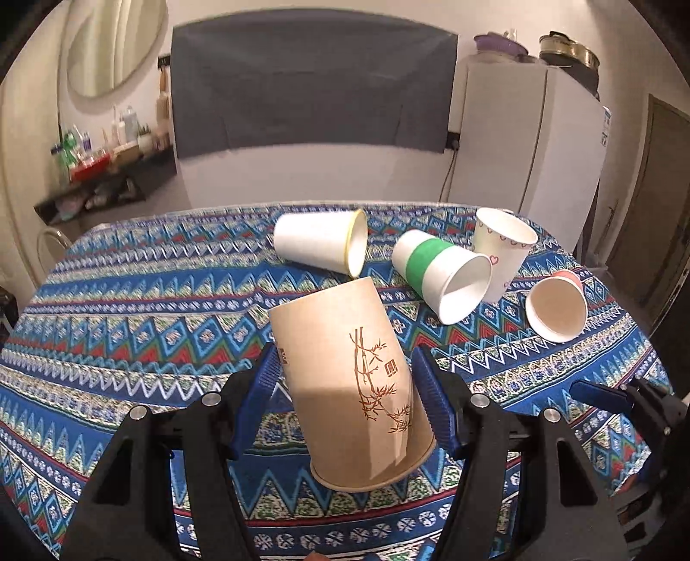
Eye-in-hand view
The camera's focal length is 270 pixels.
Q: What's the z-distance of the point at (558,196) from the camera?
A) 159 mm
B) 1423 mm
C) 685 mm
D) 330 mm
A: C
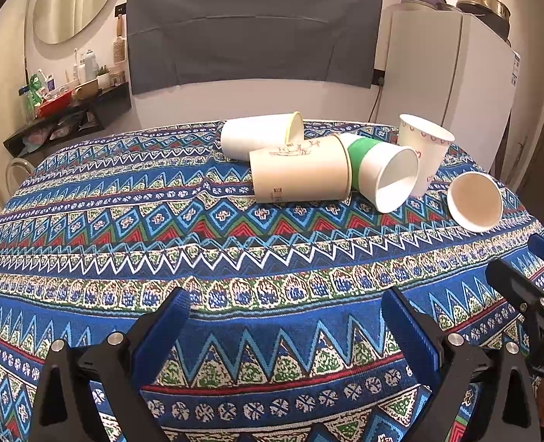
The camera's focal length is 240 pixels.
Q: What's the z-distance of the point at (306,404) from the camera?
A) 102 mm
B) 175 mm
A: A
